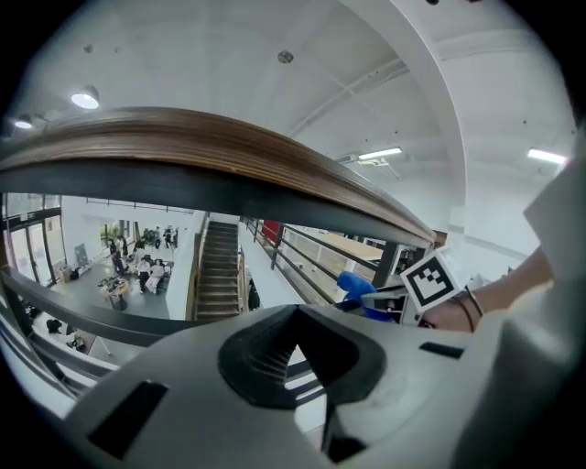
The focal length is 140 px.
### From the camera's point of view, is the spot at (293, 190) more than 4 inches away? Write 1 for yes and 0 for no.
1

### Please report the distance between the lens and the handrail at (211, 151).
16 centimetres.

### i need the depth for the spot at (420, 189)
302 centimetres.

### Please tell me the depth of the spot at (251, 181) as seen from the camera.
16 centimetres.

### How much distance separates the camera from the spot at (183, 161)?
15 centimetres.

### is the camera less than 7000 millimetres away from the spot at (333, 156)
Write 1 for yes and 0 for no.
1

